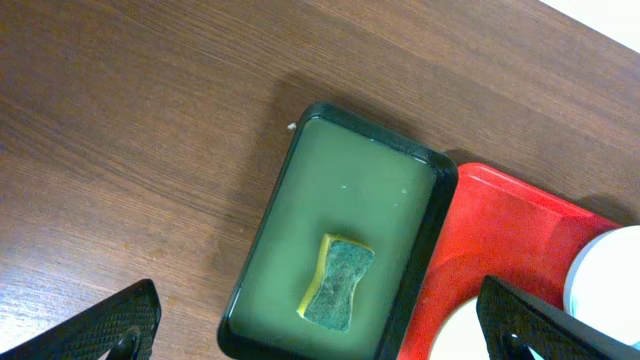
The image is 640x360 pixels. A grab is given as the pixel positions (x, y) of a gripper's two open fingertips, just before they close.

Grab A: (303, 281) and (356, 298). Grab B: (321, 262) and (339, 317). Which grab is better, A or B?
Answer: A

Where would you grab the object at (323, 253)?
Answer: [[306, 269], [360, 287]]

